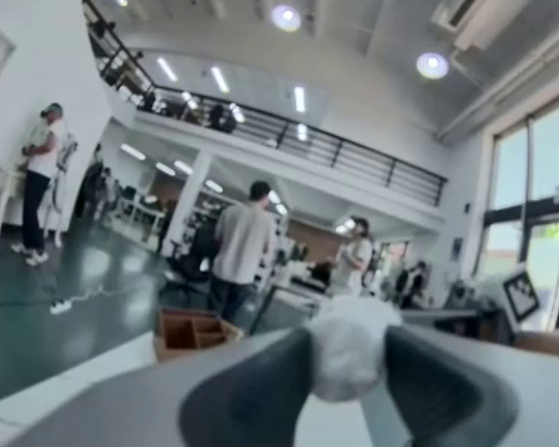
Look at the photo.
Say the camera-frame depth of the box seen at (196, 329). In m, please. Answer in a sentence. Measured from the camera, the box seen at (196, 329) is 0.669 m away.
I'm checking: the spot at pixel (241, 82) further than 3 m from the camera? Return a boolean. true
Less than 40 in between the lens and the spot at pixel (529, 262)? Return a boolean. false
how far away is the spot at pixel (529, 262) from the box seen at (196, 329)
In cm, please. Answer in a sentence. The Euclidean distance from the box seen at (196, 329) to the spot at pixel (529, 262) measures 349.3 cm.
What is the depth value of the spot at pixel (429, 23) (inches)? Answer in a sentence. Seen from the camera, the spot at pixel (429, 23) lies at a depth of 106.1 in.
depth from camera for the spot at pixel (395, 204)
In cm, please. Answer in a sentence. The distance from the camera to the spot at pixel (395, 204) is 387.8 cm.
